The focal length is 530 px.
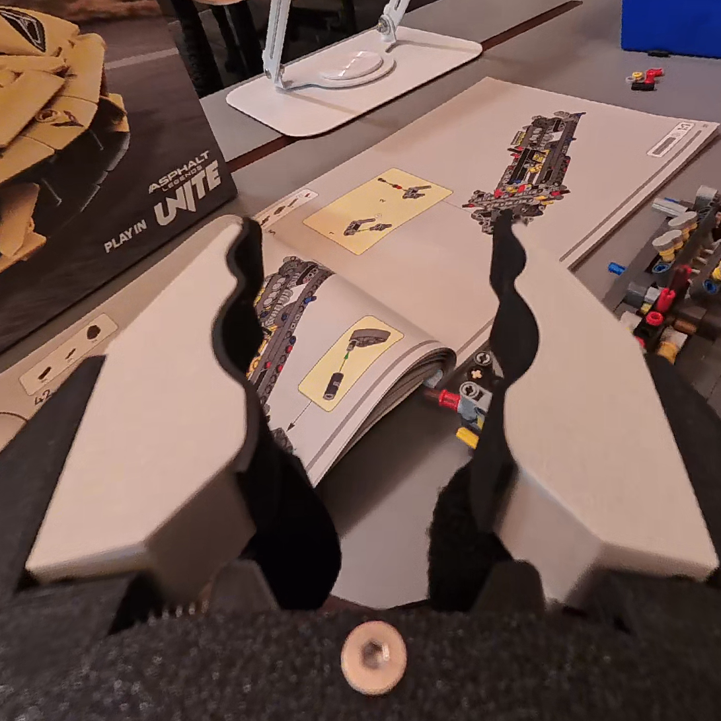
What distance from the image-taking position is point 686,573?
6.3 centimetres

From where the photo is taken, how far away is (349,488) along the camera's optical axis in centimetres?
22.1

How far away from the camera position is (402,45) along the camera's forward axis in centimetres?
51.4

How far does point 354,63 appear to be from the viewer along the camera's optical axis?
0.486m

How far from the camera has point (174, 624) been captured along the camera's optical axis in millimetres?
57

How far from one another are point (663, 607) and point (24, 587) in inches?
2.75

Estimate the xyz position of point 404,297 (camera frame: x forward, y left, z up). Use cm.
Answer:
(27.6, -2.5, 3.6)

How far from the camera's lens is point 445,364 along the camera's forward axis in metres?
0.236

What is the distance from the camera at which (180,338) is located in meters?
0.097

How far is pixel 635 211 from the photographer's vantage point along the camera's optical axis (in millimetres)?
290

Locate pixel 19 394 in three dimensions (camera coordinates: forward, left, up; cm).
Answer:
(29.1, 17.5, -1.3)

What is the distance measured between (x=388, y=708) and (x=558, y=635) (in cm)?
1.7

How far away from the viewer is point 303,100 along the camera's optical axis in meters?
0.469

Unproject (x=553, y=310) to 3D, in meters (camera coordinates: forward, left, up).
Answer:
(0.100, -0.038, 0.011)
